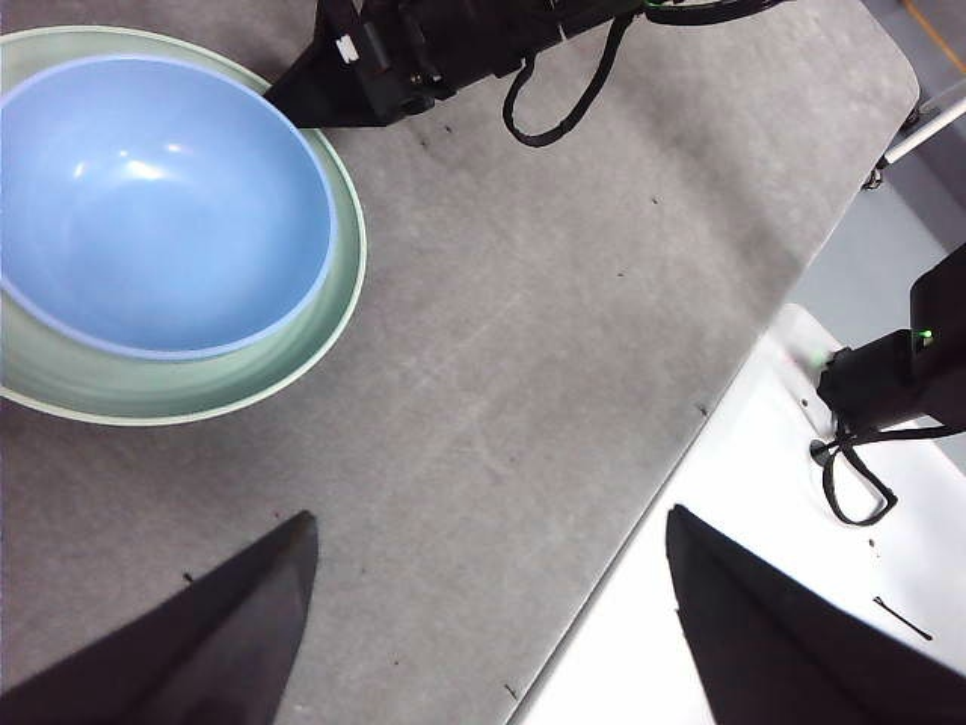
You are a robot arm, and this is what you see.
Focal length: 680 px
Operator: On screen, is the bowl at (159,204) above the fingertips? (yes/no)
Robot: yes
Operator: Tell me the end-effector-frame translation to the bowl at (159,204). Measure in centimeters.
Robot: 15.7 centimeters left, 2.8 centimeters up, 22.2 centimeters forward
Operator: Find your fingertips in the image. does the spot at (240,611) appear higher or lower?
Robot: lower
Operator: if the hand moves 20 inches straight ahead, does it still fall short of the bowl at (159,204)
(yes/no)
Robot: no
